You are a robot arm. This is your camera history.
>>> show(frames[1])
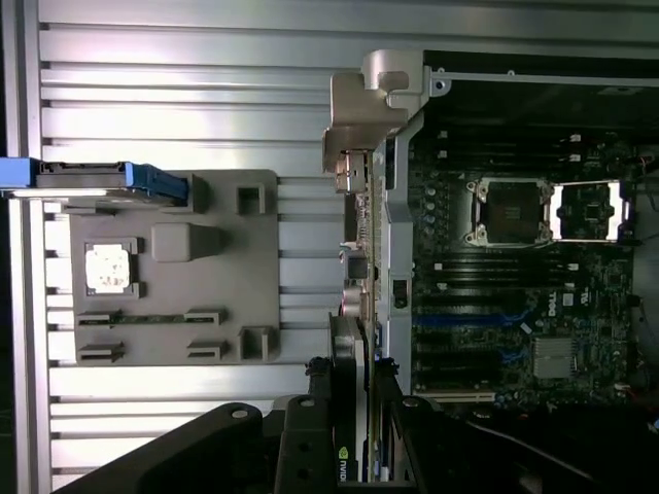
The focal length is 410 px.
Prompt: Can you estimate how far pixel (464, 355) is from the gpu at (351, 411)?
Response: around 34.4 cm

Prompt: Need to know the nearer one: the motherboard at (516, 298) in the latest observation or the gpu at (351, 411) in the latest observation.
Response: the gpu

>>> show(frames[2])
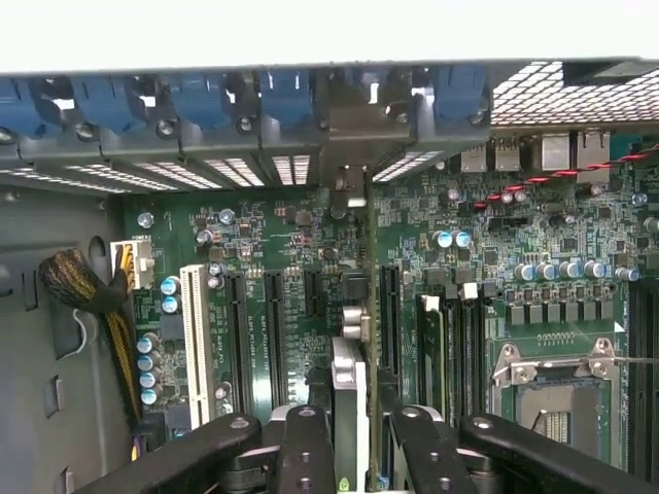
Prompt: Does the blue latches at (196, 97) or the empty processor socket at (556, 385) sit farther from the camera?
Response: the empty processor socket

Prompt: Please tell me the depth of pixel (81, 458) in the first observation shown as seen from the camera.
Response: around 45.1 cm

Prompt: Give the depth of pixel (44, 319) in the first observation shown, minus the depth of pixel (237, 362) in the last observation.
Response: 22.4 cm

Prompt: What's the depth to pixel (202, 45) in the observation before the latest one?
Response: around 43.4 cm

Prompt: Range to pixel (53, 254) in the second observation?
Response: around 16.1 cm

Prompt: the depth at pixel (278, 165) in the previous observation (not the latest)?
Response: around 44.4 cm

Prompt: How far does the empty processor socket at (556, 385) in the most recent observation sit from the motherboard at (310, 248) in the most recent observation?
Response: around 16.2 cm

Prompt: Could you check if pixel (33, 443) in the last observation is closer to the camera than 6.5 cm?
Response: no

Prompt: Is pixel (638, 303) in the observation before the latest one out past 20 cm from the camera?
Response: yes

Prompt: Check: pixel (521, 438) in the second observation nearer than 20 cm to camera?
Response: yes

